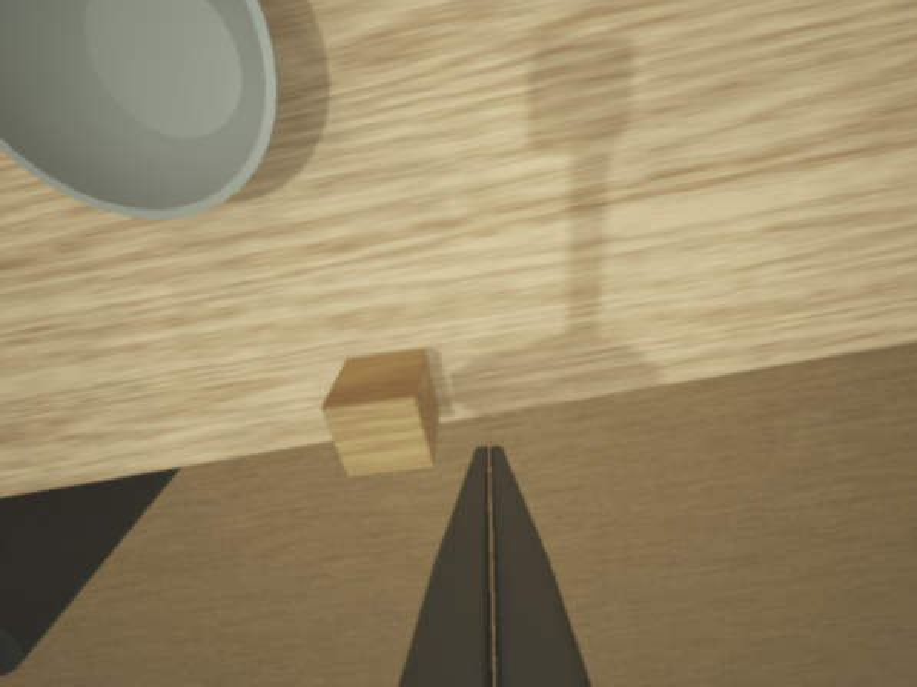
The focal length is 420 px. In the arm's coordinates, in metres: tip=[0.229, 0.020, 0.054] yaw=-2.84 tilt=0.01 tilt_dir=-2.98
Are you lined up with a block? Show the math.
Block: at (384, 412)
Where the gripper would land: (486, 369)
Error right in the image ≈ -0.041 m
Error up in the image ≈ 0.005 m (as if seen from straight overhead; perspective puts the point's pixel below the landing spot)
Image right, in the arm's axes = (cos(yaw), sin(yaw)) = (cos(-2.84), sin(-2.84)) = (-0.955, -0.297)
Image up, in the arm's axes = (-sin(yaw), cos(yaw)) = (0.297, -0.955)
Move = error right × image right + error up × image up = -0.041 × (-0.955, -0.297) + 0.005 × (0.297, -0.955) = (0.041, 0.007) m
New position = tip + move = (0.229, 0.020) + (0.041, 0.007) = (0.270, 0.027) m
Distance to move = √(0.041² + 0.007²) = 0.042 m
Lined up (within 0.02 m)? 0.042 ≥ 0.02, so no
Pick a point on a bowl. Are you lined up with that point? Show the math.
Bowl: at (135, 76)
Where the gripper would land: (486, 369)
Error right in the image ≈ -0.116 m
Error up in the image ≈ 0.125 m
Image right, in the arm's axes = (cos(yaw), sin(yaw)) = (cos(-2.84), sin(-2.84)) = (-0.955, -0.297)
Image up, in the arm's axes = (-sin(yaw), cos(yaw)) = (0.297, -0.955)
Move = error right × image right + error up × image up = -0.116 × (-0.955, -0.297) + 0.125 × (0.297, -0.955) = (0.148, -0.085) m
New position = tip + move = (0.229, 0.020) + (0.148, -0.085) = (0.377, -0.065) m
Distance to move = √(0.148² + (-0.085)²) = 0.171 m
Lined up (within 0.02 m)? 0.171 ≥ 0.02, so no
